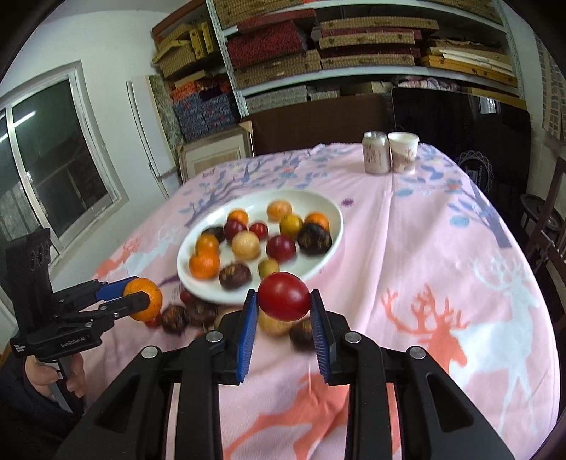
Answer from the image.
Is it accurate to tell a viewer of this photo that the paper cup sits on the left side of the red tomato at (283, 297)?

no

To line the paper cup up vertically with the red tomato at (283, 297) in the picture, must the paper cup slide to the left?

yes

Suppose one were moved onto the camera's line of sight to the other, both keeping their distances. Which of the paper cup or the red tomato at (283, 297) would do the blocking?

the red tomato

